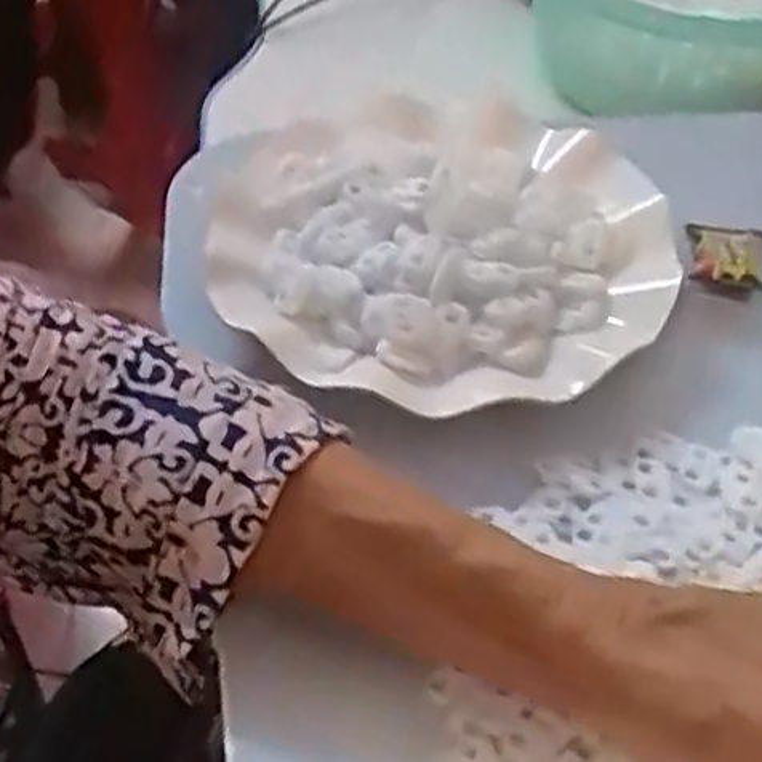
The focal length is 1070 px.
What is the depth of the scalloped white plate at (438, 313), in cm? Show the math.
Endpoints: (206, 266), (681, 278)
Actual span ≈ 19.7 cm
Apparent span = √((681 - 206)² + (278 - 266)²) = 475 px
Distance from the camera = focal length · actual span / apparent span = 1070 · 19.7 / 475 = 44.4 cm
